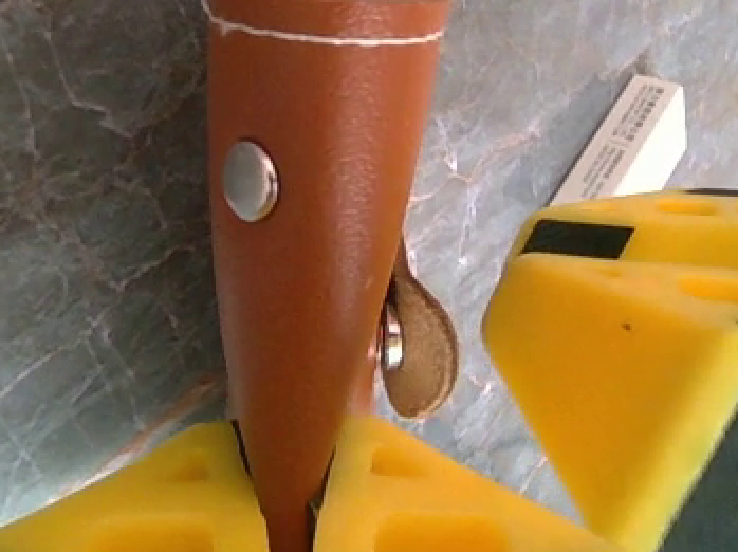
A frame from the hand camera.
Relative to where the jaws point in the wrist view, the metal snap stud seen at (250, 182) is 4 cm up.
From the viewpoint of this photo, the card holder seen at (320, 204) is 7 cm away.
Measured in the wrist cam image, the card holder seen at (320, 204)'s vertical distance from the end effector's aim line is 4 cm up.
